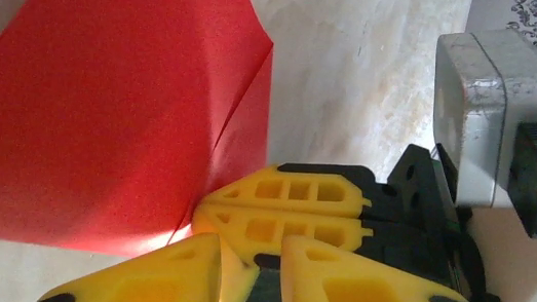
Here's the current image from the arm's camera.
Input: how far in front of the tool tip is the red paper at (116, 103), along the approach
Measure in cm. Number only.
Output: 3.3
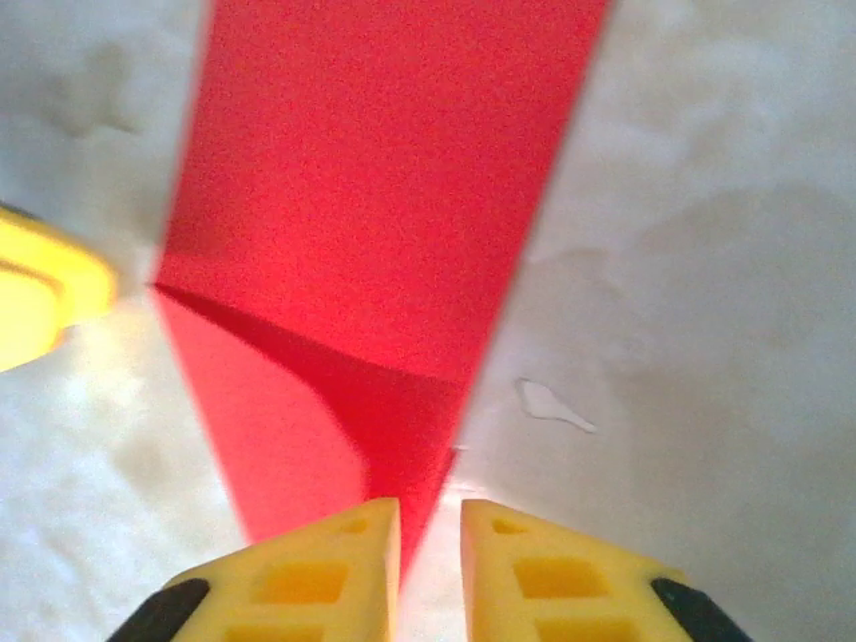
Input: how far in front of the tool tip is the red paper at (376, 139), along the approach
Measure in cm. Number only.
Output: 5.2
